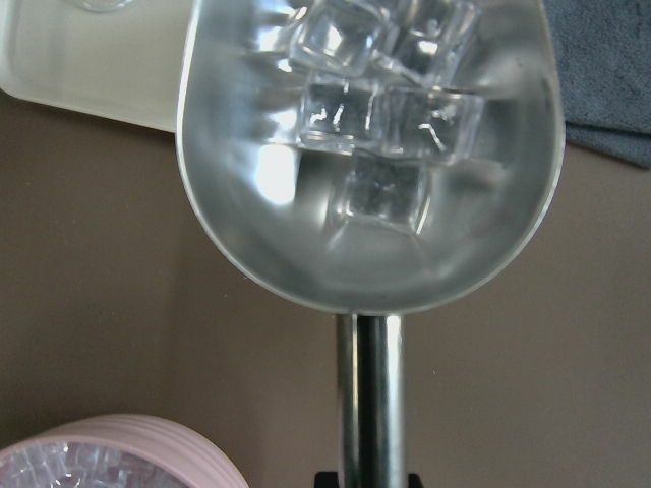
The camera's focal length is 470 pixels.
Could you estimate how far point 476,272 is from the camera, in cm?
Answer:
13.2 centimeters
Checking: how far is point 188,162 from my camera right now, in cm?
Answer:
12.9 centimeters
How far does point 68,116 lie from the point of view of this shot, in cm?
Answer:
33.1 centimeters
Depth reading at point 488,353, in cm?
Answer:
31.7 centimeters
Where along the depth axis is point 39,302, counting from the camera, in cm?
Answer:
34.6 centimeters
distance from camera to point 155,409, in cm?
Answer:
34.5 centimeters
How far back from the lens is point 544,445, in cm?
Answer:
31.9 centimeters
